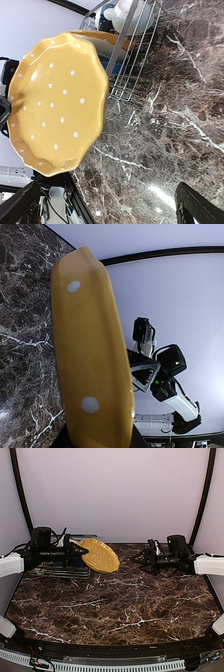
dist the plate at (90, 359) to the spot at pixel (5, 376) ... 29.5 centimetres
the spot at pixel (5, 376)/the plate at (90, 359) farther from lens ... the spot at pixel (5, 376)
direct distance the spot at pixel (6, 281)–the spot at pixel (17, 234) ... 14.1 centimetres
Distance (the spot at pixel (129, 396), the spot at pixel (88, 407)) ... 1.7 centimetres
